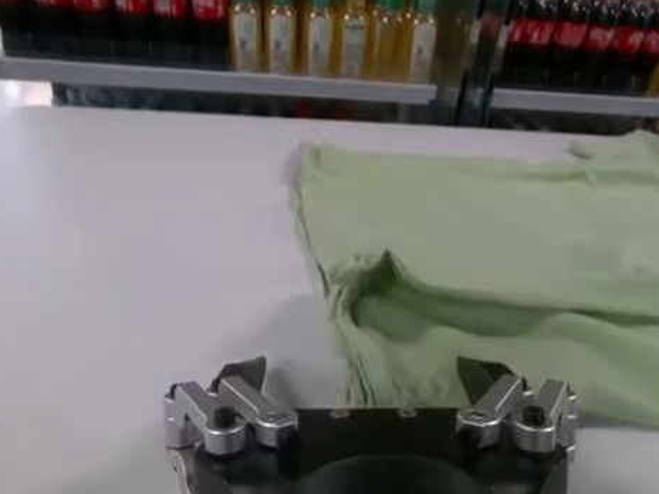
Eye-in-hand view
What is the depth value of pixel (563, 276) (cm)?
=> Maybe 32.1 centimeters.
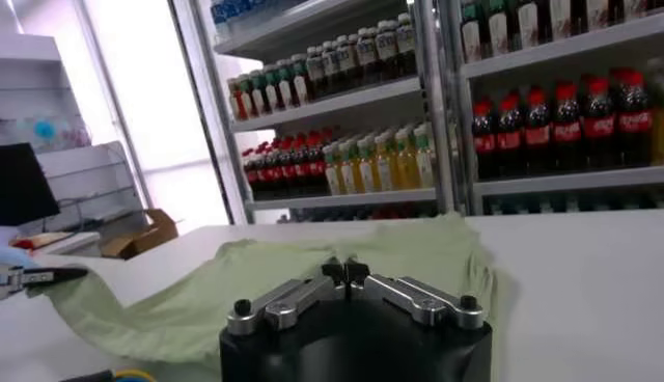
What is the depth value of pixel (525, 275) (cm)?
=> Maybe 43.3 centimeters.
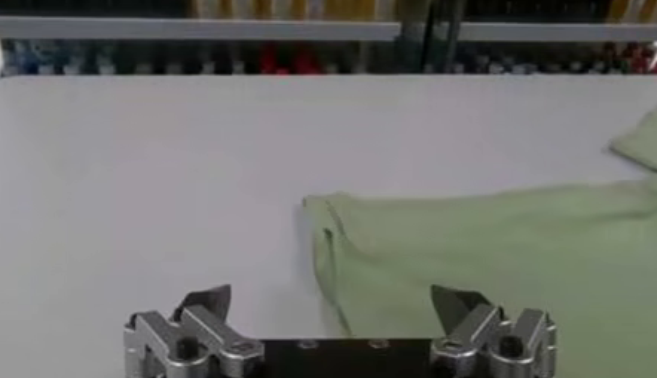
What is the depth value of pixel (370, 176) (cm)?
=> Maybe 40.4 centimeters.
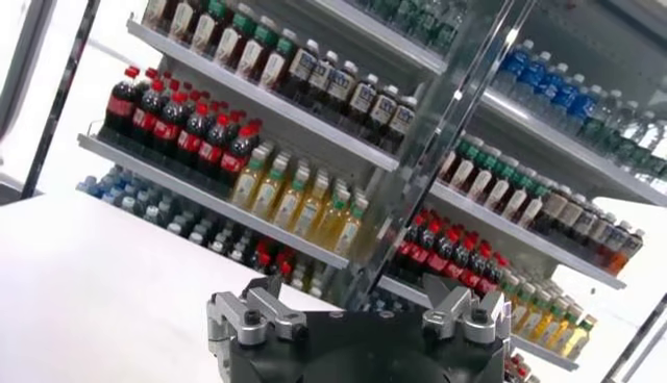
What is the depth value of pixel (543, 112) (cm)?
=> Maybe 118.8 centimeters.
